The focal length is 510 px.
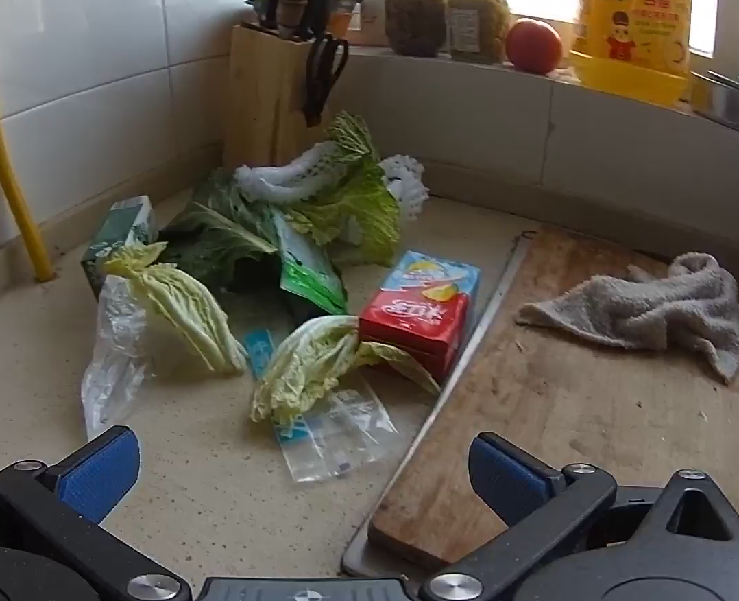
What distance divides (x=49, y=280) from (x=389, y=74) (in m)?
0.456

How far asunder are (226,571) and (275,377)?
0.415ft

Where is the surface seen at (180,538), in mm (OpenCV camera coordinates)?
(-96, 123, 232)

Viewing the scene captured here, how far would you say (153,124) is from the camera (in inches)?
22.67

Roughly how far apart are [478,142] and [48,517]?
23.15 inches

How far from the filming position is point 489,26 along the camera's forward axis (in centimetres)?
53.7

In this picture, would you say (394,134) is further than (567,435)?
Yes

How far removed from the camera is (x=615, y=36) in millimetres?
447

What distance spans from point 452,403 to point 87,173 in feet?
1.558

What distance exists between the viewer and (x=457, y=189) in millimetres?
609

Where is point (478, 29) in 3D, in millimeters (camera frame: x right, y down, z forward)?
(135, -319, 538)

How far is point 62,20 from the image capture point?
40.9 cm

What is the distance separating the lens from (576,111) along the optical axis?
50.8cm

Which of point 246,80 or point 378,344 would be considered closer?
point 378,344

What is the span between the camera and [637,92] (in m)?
0.477

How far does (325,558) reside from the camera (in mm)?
232
